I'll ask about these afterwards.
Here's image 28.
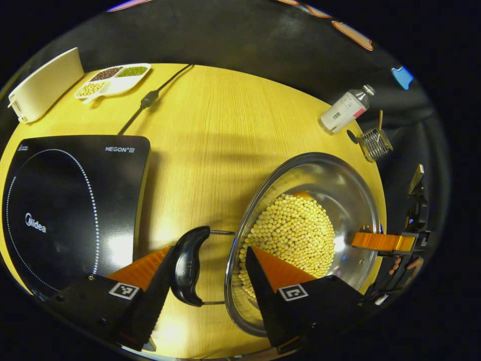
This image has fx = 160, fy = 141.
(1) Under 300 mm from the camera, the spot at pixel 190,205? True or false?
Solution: true
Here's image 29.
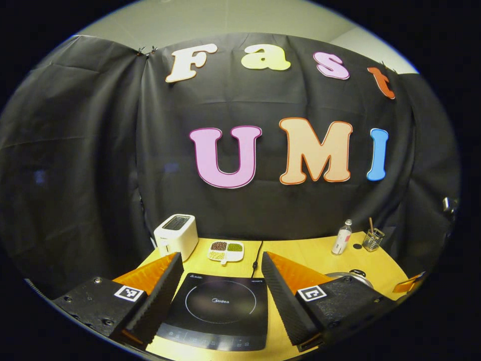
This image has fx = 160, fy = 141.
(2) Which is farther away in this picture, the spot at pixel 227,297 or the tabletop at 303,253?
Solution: the tabletop at 303,253
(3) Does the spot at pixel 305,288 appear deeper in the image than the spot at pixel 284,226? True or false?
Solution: false
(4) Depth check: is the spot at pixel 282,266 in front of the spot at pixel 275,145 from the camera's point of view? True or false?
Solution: true
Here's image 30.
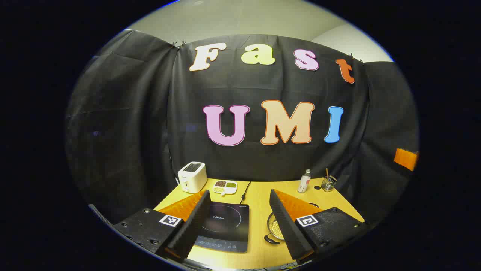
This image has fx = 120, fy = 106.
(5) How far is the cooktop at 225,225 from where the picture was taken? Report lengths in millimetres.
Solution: 355 mm
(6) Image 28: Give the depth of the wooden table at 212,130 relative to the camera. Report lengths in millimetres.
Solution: 221 mm
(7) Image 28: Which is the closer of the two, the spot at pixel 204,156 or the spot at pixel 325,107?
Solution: the spot at pixel 204,156
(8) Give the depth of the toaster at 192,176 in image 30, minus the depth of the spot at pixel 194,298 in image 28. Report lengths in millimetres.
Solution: 517 mm
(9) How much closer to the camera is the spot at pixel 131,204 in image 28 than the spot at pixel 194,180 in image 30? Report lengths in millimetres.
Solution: 502 mm
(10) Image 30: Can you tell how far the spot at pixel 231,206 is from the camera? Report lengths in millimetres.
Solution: 483 mm
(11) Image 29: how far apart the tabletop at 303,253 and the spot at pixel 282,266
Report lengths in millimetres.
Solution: 603 mm
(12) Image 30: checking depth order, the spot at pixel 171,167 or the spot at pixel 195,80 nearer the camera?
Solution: the spot at pixel 195,80
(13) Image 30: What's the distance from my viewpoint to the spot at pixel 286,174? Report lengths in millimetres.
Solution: 769 mm
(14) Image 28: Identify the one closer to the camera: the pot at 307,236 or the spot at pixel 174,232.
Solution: the spot at pixel 174,232
